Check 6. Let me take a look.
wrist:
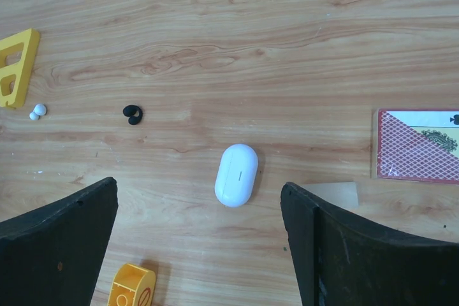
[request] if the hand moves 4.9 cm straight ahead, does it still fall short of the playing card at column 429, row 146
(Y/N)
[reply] Y.
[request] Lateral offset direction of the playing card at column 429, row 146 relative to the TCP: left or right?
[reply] Right.
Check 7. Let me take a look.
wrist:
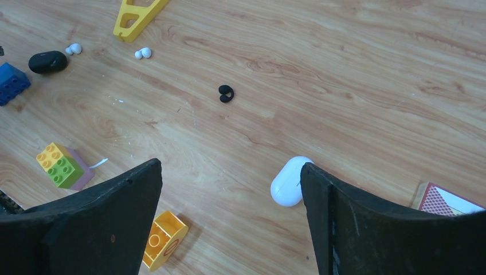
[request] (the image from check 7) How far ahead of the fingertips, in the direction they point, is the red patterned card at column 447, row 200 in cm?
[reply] 3.4 cm.
